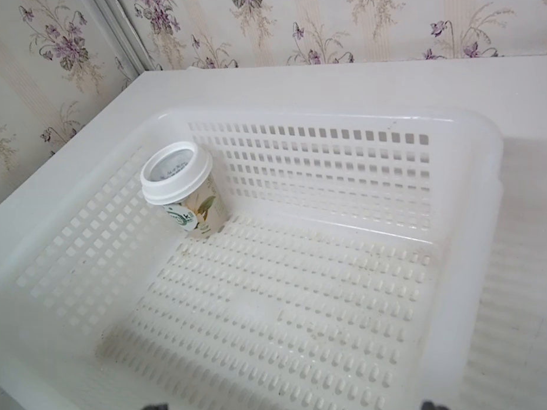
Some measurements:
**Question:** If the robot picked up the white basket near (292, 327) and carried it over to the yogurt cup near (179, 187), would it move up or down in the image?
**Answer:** up

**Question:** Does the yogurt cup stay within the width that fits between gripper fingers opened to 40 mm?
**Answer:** no

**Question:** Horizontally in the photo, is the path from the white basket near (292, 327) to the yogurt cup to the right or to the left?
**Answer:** left

